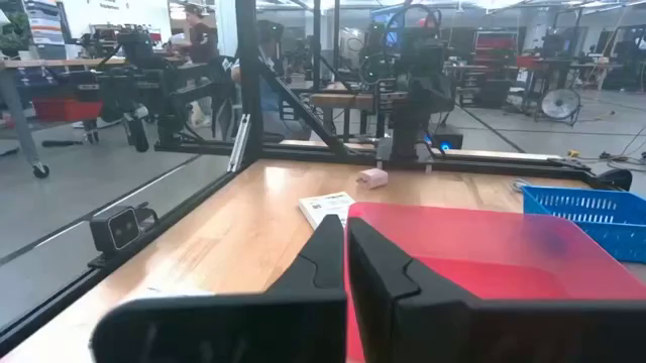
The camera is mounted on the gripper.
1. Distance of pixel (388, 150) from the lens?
29.8 inches.
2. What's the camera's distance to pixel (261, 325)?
1.4 inches.
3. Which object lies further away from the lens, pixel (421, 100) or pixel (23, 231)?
Pixel (23, 231).
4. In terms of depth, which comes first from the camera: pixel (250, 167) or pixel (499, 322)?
Pixel (499, 322).
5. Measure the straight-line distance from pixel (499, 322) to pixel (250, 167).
28.7 inches.
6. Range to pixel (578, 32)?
142.2 inches.
